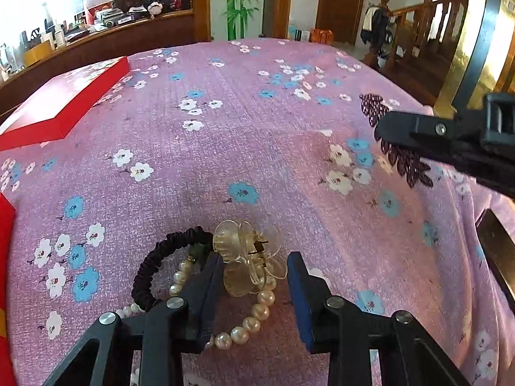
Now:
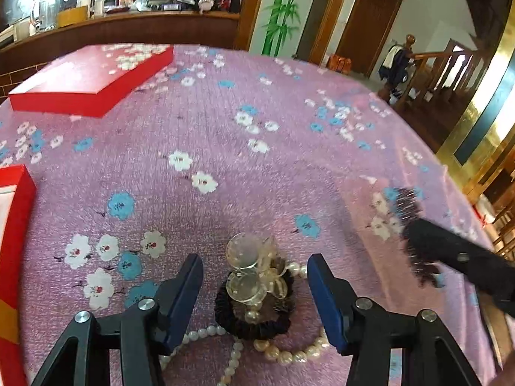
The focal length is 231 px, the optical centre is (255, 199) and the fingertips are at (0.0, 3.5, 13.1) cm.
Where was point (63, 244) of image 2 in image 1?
[33, 249]
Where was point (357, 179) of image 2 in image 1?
[307, 134]
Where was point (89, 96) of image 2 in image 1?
[49, 122]
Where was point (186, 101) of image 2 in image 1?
[136, 103]
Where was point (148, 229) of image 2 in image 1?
[92, 222]
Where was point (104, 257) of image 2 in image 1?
[60, 253]
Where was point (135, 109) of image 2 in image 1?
[91, 122]
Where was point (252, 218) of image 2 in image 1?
[181, 195]
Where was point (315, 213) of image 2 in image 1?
[253, 178]
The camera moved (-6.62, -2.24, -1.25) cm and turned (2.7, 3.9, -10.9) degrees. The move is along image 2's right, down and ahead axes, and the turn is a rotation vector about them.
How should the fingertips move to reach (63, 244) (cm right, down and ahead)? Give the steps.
In image 1: (33, 249)
Lens distortion: too large to triangulate
Depth: about 12.5 cm
Right of the camera: about -14.3 cm
Down from the camera: about 3.4 cm
From the fingertips = (right, down, depth) - fingertips = (-14.3, 3.4, 12.5) - (0.0, 3.5, 13.1) = (-14.3, -0.1, -0.6) cm
Would closing now pinch that exact spot? no
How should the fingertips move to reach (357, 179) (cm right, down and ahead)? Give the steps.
In image 1: (307, 134)
Lens distortion: too large to triangulate
Depth: about 25.1 cm
Right of the camera: about 11.9 cm
Down from the camera: about -2.3 cm
From the fingertips = (right, down, depth) - fingertips = (11.9, -2.3, 25.1) - (0.0, 3.5, 13.1) = (11.9, -5.8, 12.0) cm
Would closing now pinch that exact spot? no
